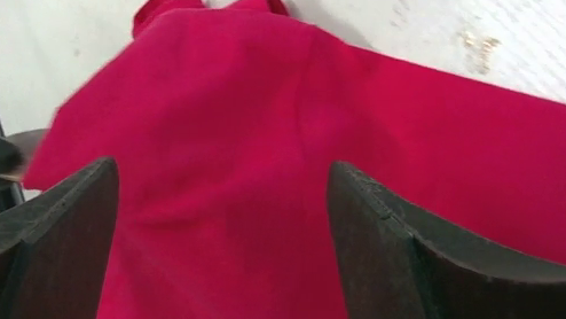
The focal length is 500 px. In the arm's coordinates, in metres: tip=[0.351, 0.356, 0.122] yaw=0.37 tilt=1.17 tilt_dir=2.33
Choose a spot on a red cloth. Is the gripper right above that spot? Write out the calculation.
Red cloth: at (236, 100)
Where the gripper would land: (377, 174)
Offset right in the image ~ -0.040 m
Offset up in the image ~ 0.033 m
Image right, in the arm's axes = (cos(yaw), sin(yaw)) = (cos(0.37), sin(0.37)) = (0.932, 0.362)
Image up, in the arm's axes = (-sin(yaw), cos(yaw)) = (-0.362, 0.932)
Move = offset right * image right + offset up * image up = -0.040 * (0.932, 0.362) + 0.033 * (-0.362, 0.932) = (-0.049, 0.016) m
New position = tip + move = (0.351, 0.356) + (-0.049, 0.016) = (0.302, 0.372) m
Distance to move = sqrt((-0.049)**2 + 0.016**2) = 0.052 m
Lined up (within 0.02 m)? 0.052 >= 0.02, so no
